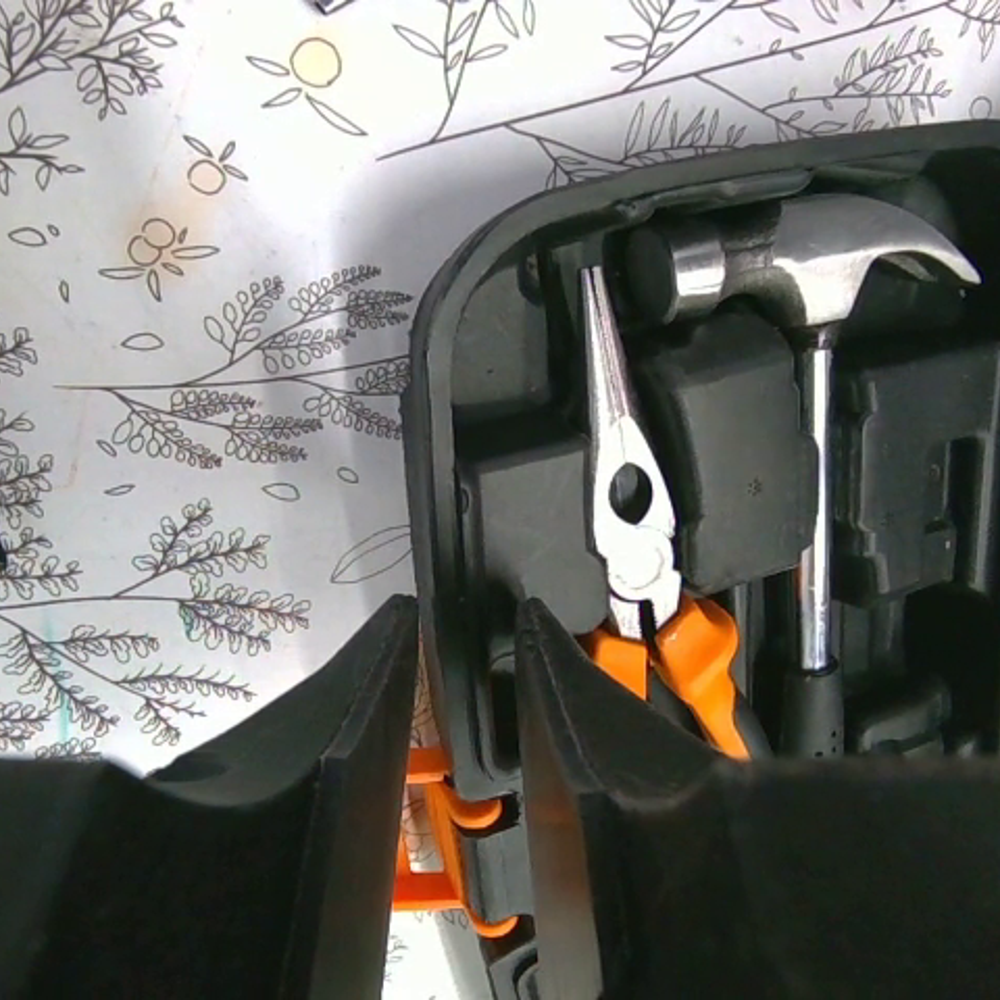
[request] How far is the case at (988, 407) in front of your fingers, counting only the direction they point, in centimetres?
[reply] 5.0 centimetres in the pointing direction.
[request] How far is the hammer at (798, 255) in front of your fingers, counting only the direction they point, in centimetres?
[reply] 5.4 centimetres in the pointing direction.
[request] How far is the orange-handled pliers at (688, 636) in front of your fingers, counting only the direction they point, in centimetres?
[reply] 0.6 centimetres in the pointing direction.
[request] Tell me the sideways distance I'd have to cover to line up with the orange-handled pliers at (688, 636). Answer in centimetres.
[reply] 4.6 centimetres to the right, more or less.
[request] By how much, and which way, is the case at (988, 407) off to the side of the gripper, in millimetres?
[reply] Probably 116 millimetres to the right.
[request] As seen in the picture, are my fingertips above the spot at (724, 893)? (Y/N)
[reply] Y.
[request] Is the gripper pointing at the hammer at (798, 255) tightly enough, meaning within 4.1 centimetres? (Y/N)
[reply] N
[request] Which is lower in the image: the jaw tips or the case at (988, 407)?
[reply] The jaw tips are lower in the image.
